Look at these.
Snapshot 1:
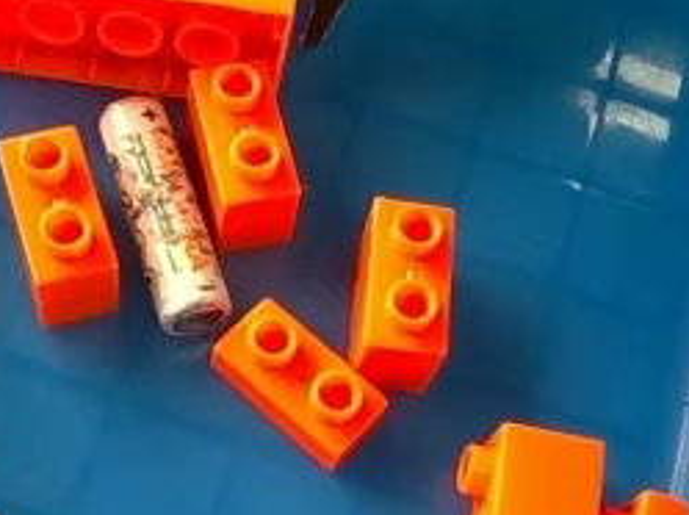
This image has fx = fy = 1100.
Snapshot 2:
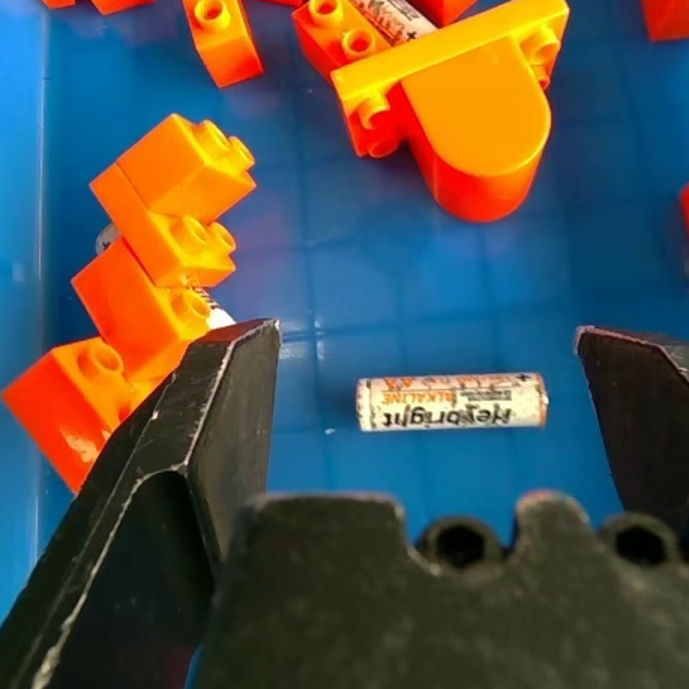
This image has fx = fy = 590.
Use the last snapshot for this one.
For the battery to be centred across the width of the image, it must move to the left.
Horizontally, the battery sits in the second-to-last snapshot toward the left.
